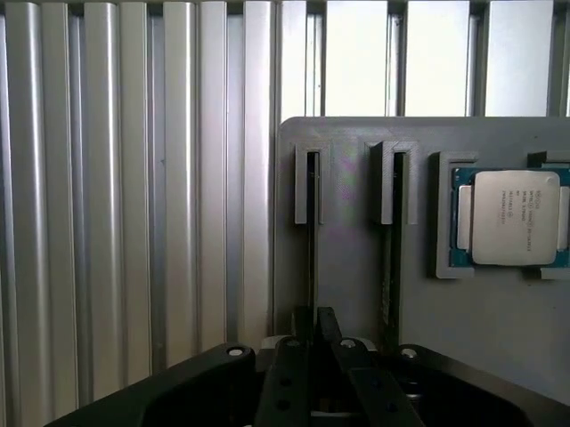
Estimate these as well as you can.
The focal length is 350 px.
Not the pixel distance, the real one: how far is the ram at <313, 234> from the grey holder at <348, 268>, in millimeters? 25 millimeters
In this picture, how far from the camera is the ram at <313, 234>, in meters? 0.167 meters
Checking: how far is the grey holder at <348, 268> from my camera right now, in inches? 6.7 inches
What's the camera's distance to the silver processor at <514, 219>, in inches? 6.0 inches
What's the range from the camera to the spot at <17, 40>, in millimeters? 181 millimeters
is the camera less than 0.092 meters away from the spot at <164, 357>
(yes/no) no
